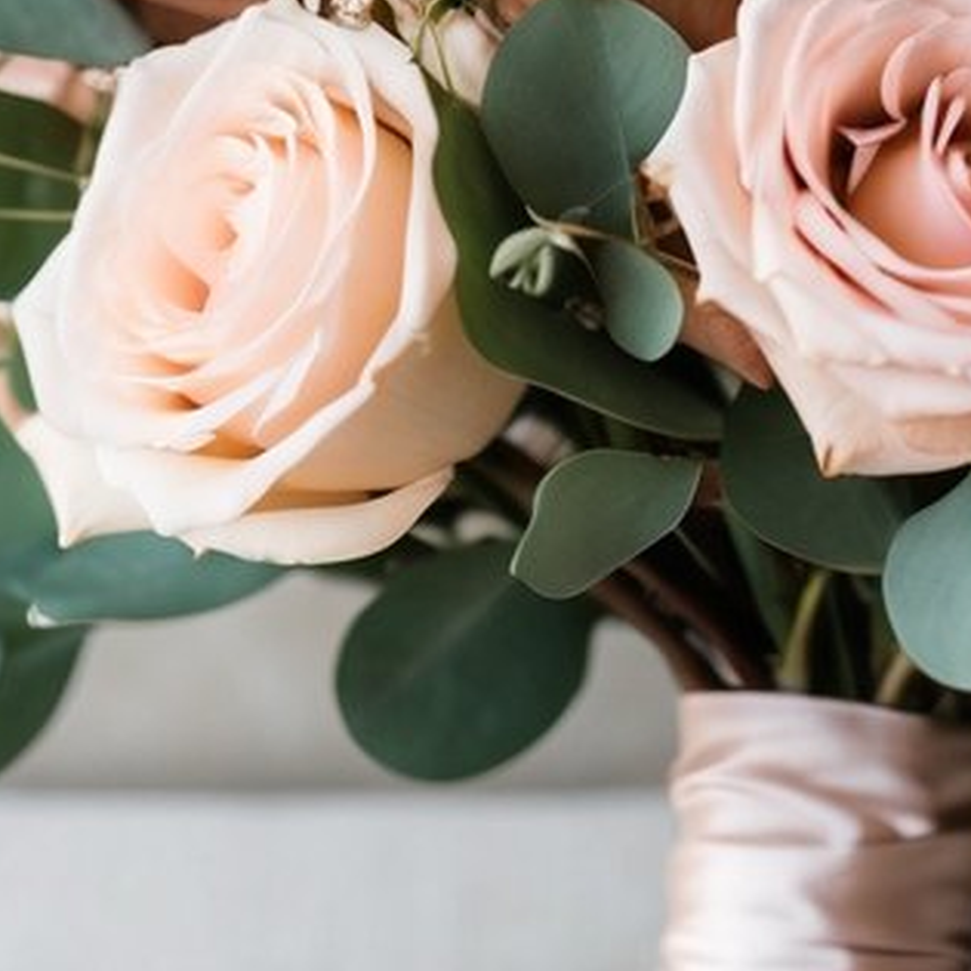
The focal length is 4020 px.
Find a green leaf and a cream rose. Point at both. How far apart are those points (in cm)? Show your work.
Green leaf: at (528, 315), depth ≈ 60.4 cm
Cream rose: at (960, 208), depth ≈ 57.7 cm
Offset in the image plane ≈ 6.6 cm
Depth offset = 60.4 - 57.7 = 2.7 cm
Straight-line distance = sqrt(offset in the image plane^2 + depth offset^2) = sqrt(6.6^2 + 2.7^2) = 7.1 cm
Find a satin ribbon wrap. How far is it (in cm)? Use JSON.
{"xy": [824, 889], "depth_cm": 66.1}
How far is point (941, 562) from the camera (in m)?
0.597
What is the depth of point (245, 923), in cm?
82.3
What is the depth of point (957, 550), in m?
0.597
